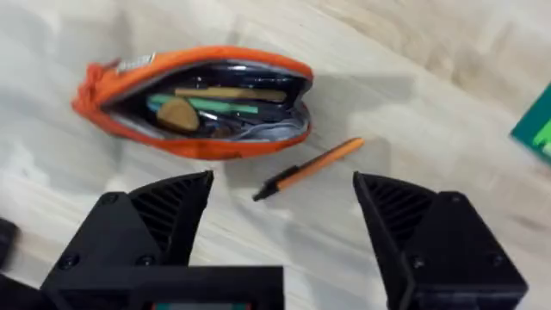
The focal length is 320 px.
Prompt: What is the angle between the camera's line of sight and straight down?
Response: 12°

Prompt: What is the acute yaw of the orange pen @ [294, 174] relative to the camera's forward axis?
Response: 63°

